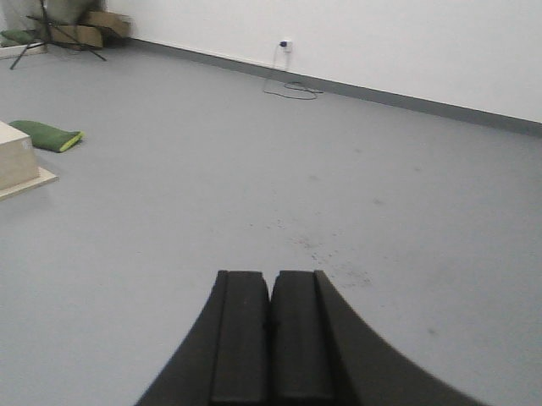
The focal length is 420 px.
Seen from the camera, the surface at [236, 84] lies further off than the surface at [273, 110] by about 0.58 m.
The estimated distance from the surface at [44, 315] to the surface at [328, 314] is 1.42 m.
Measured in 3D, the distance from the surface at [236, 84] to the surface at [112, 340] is 2.66 m.
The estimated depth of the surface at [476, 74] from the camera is 2.64 m.
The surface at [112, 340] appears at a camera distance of 1.21 m.
